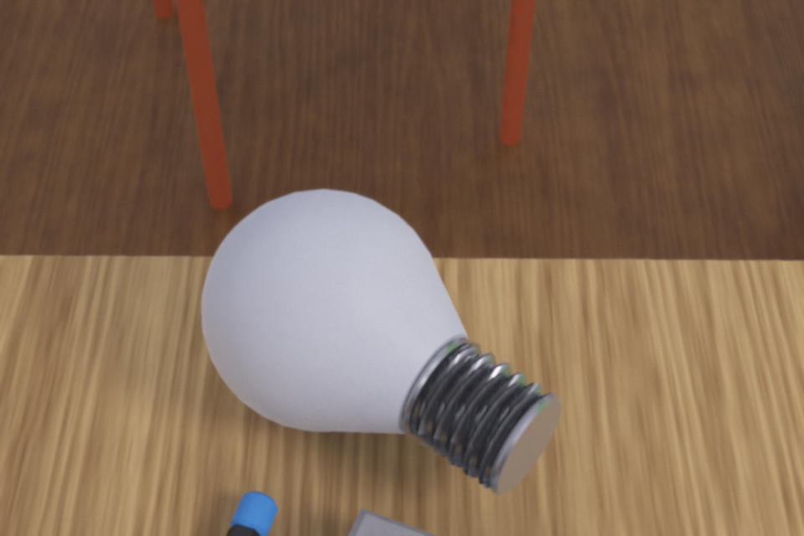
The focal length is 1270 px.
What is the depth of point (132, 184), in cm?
158.4
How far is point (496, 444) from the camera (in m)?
0.265
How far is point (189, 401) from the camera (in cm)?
31.3
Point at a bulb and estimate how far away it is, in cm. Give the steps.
Pixel: (363, 337)
Opposite edges: (208, 273), (525, 376)
Size in pixels = sqrt((525 - 208)**2 + (376 - 273)**2) = 333 px
Actual size ~ 7.4 cm
Depth = focal length * actual size / size in pixels = 1270 * 7.4 / 333 = 28.2 cm
